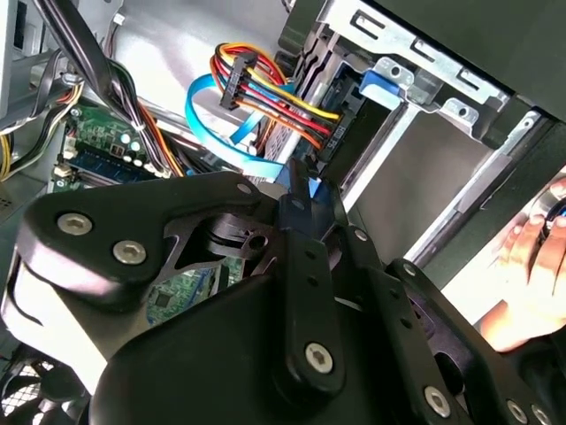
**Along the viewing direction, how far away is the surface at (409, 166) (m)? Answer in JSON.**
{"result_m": 0.246}

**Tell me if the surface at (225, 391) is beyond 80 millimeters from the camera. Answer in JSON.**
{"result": false}

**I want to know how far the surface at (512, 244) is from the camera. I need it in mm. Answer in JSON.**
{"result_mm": 373}

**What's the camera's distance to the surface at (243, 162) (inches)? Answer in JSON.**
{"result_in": 6.1}

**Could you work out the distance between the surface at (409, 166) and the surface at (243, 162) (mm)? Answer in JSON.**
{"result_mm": 141}

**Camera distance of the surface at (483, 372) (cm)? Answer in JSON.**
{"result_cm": 8.6}

